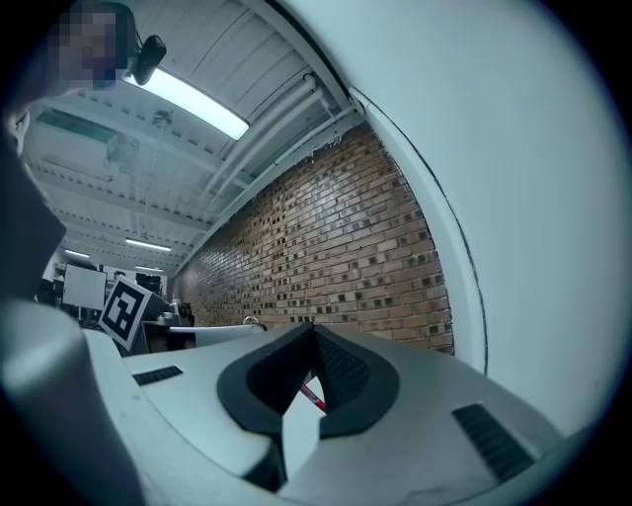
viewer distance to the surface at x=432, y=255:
653mm
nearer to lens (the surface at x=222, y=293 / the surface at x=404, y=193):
the surface at x=404, y=193
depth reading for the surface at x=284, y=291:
1153mm
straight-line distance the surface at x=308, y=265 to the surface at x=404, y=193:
794mm
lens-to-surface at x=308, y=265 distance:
1075mm
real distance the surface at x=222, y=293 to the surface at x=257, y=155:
1910mm
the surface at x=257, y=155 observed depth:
1743mm
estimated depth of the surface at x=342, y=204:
1023mm
